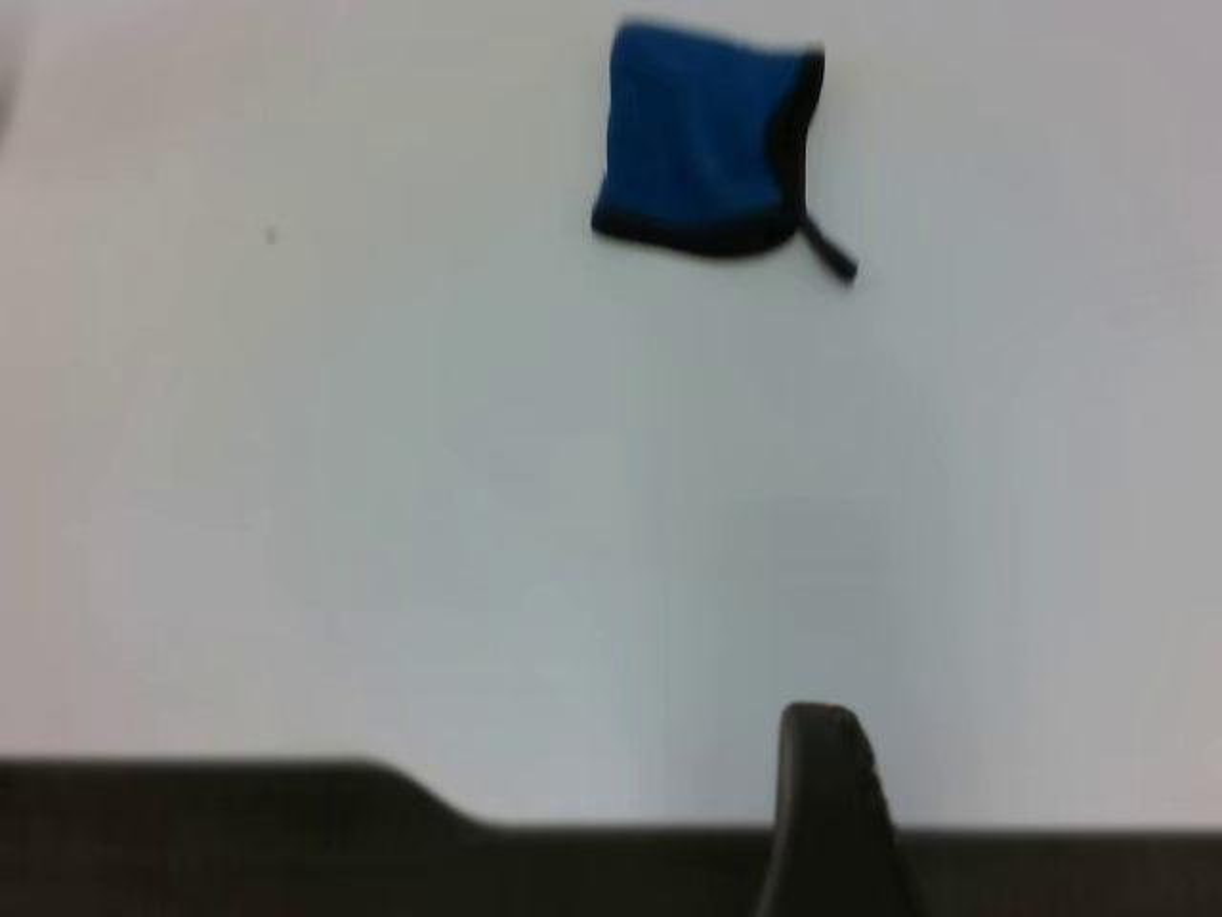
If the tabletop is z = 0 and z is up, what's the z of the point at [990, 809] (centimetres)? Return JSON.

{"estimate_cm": 0.0}

